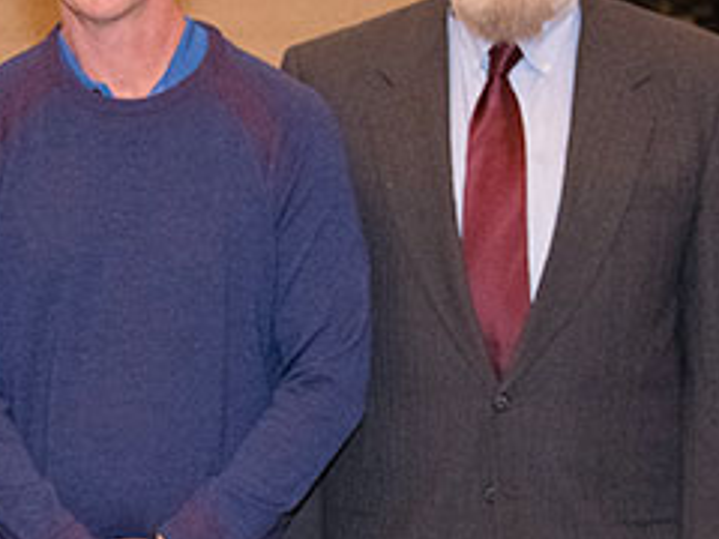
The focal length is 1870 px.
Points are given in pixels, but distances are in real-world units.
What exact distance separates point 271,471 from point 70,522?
0.25 metres

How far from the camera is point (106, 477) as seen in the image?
2304 millimetres

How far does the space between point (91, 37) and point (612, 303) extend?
741 mm

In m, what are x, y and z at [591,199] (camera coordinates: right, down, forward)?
(0.29, -0.09, 2.43)

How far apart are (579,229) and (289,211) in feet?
1.21

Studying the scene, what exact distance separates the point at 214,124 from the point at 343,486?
527mm

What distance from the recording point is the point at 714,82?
2500 mm

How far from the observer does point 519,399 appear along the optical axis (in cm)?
241

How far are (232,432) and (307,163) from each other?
0.35 meters

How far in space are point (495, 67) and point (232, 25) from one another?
3087 millimetres

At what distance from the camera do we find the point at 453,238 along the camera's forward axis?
95.9 inches

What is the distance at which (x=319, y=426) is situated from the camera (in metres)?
2.32

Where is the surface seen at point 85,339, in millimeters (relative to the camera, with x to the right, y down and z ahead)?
(-338, 87, 2296)

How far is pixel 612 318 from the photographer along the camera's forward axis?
242cm

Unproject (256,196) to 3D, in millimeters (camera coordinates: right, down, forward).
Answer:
(-129, -92, 2339)

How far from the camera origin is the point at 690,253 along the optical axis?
2480 mm

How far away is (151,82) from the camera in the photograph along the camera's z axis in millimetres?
2393

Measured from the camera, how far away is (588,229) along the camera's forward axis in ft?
7.94
